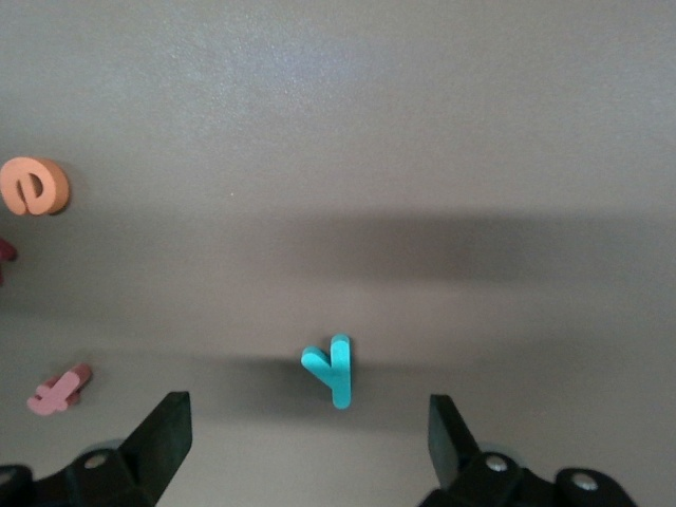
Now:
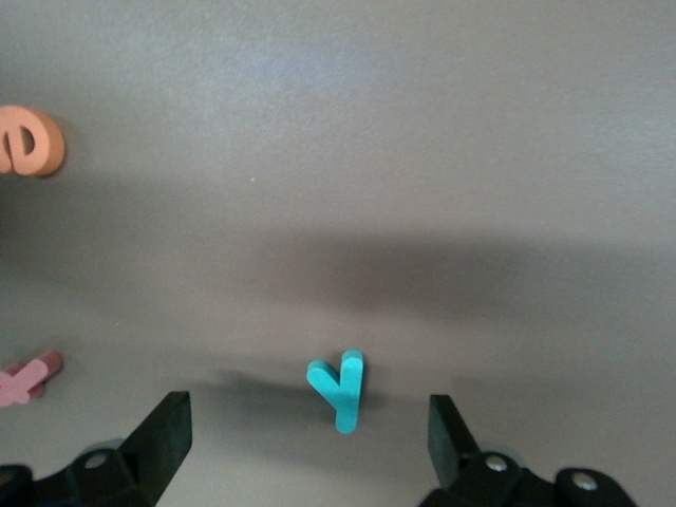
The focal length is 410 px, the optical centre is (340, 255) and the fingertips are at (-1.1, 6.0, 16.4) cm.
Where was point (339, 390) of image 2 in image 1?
[332, 372]
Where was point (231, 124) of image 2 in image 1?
[207, 147]
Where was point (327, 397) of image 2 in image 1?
[322, 379]
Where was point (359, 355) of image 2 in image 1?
[347, 339]
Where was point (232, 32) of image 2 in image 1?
[197, 68]
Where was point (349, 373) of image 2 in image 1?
[339, 356]
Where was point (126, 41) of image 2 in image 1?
[108, 88]
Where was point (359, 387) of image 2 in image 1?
[349, 369]
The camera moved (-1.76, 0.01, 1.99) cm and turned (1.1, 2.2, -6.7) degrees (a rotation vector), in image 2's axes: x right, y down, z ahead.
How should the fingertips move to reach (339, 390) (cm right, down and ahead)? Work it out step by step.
Same point in image 1: (332, 372)
Lens distortion: small
Corrected for the turn = (332, 372) rotated by (-1.1, -2.2, 6.7) degrees = (302, 378)
Parallax in x = 302 − 339 = -37 px
Pixels from centre = 302 − 340 = -38 px
Depth = (focal length × move right − pixels from centre × move ahead) / parallax = (410 × (-1.76) − (-38) × 1.99) / (-37) = (-721.6 − (-75.62)) / (-37) = -645.98 / (-37) = 17.5 cm
Right of the camera = (x − centre x) × depth / focal length = (339 − 340) × 17.5 / 410 = 0.0 cm
Down from the camera = (y − centre y) × depth / focal length = (390 − 255) × 17.5 / 410 = 5.8 cm
Offset = (right, down, depth) − fingertips = (0.0, 5.8, 17.5) − (-1.1, 6.0, 16.4) = (1.1, -0.2, 1.1) cm
If I closed now, would that point be between the fingertips? maybe
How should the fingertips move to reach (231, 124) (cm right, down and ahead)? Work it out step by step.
Same point in image 1: (207, 147)
Lens distortion: small
Corrected for the turn = (207, 147) rotated by (-1.1, -2.2, 6.7) degrees = (203, 138)
Parallax in x = 203 − 231 = -28 px
Pixels from centre = 203 − 340 = -137 px
Depth = (focal length × move right − pixels from centre × move ahead) / parallax = (410 × (-1.76) − (-137) × 1.99) / (-28) = (-721.6 − (-272.63)) / (-28) = -448.97 / (-28) = 16.0 cm
Right of the camera = (x − centre x) × depth / focal length = (231 − 340) × 16.0 / 410 = -4.3 cm
Down from the camera = (y − centre y) × depth / focal length = (124 − 255) × 16.0 / 410 = -5.1 cm
Offset = (right, down, depth) − fingertips = (-4.3, -5.1, 16.0) − (-1.1, 6.0, 16.4) = (-3.2, -11.1, -0.4) cm
If I closed now, would that point be between the fingertips? no
